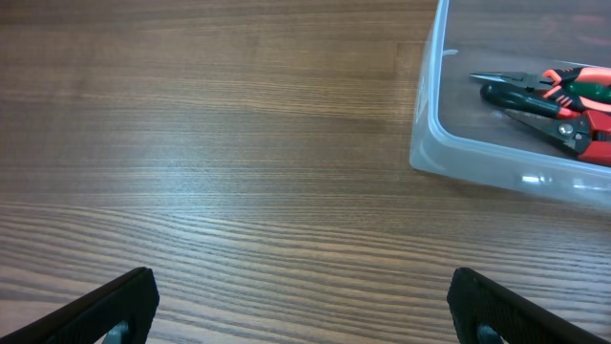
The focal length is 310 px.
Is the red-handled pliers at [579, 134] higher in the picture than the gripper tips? yes
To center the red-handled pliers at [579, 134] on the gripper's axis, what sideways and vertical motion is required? right by 269 millimetres and down by 26 millimetres
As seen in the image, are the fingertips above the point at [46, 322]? yes
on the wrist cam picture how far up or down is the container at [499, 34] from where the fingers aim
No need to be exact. up by 60 millimetres
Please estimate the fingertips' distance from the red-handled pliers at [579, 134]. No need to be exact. about 347 millimetres
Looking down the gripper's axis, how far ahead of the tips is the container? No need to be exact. about 321 millimetres
